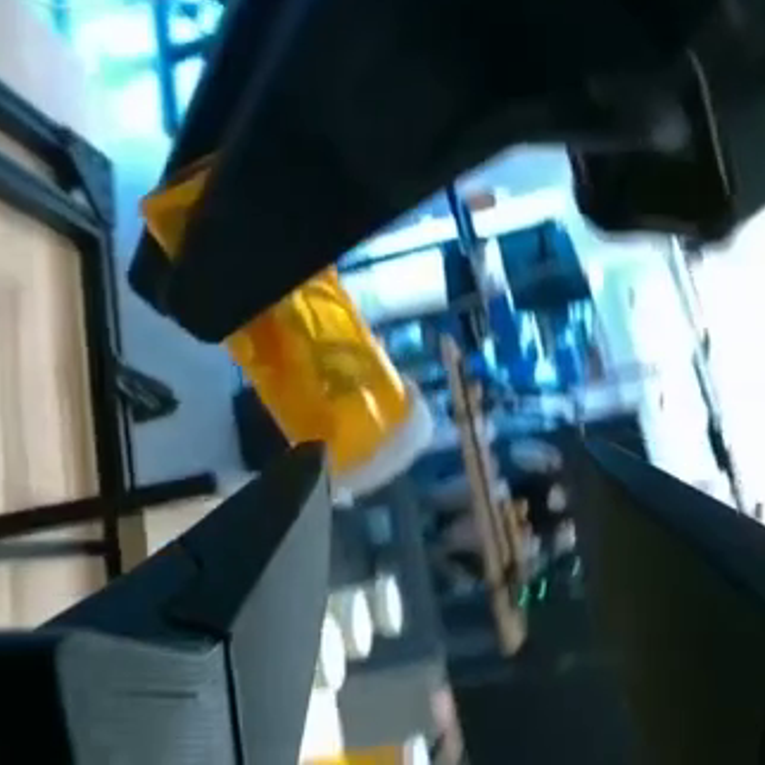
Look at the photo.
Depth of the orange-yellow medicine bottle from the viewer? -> 145mm
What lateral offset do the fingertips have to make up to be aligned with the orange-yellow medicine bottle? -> 26mm to the left
